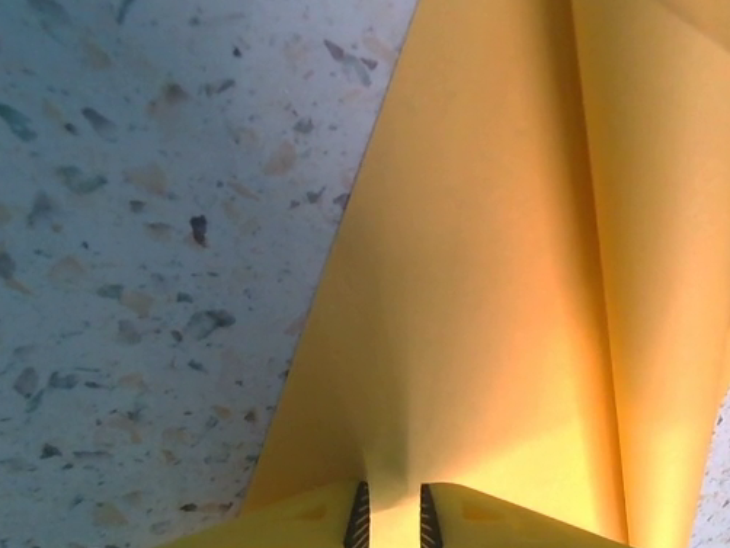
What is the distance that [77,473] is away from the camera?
7.1 cm

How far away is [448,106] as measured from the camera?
7.3 centimetres

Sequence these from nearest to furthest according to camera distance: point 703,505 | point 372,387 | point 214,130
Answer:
point 214,130, point 372,387, point 703,505

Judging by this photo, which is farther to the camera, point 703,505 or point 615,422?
point 703,505

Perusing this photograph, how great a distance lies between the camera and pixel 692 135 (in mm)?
78

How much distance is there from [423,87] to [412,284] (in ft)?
0.086

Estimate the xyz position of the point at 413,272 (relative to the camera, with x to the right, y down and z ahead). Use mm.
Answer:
(7, 0, 80)

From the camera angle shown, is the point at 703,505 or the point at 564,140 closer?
the point at 564,140

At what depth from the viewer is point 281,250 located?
0.071 metres

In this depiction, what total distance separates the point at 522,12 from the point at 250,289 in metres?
0.049

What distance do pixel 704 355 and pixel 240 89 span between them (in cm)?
9.0

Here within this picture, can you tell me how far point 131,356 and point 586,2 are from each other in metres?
0.072

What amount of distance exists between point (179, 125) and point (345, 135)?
19mm

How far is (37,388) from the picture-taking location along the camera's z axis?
0.066 meters

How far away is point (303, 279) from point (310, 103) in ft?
0.071

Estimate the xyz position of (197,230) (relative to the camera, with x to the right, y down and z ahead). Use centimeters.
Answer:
(-1.9, -0.5, 6.6)

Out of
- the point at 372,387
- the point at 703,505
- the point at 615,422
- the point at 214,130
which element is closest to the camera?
the point at 214,130

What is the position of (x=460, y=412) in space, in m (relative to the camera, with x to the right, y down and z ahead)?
(0.016, 0.023, 0.093)

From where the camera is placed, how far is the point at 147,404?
0.234 ft

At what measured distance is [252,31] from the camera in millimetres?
61

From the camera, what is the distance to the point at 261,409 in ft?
0.256

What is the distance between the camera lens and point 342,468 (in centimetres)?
8.7

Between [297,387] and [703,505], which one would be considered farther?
[703,505]
